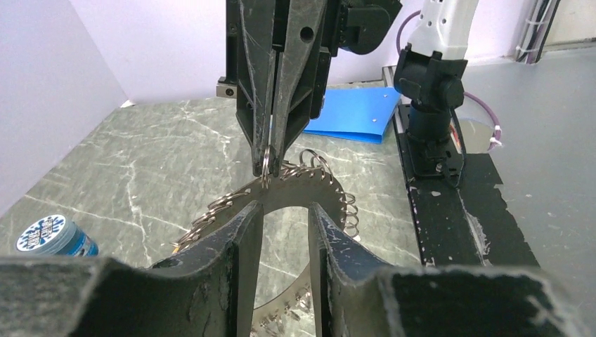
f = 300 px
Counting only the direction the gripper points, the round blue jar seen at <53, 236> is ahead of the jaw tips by 9.1 cm.
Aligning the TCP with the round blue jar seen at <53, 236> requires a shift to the left.
